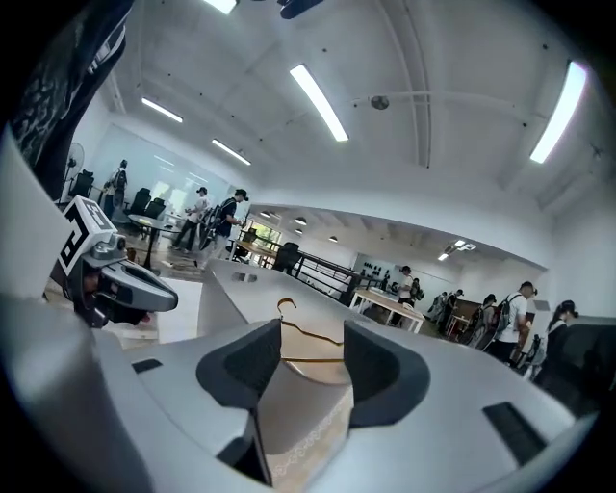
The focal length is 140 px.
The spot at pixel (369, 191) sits 3.22 metres from the camera.
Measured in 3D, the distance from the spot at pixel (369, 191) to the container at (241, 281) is 3.61 metres.
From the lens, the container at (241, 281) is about 0.31 metres away.
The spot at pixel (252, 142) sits 4.22 metres from the camera.
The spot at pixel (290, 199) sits 4.69 metres from the camera.
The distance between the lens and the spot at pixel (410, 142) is 2.28 metres.
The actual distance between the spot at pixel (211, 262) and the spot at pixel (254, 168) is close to 6.71 metres.
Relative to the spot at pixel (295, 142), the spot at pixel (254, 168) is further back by 1.91 metres.
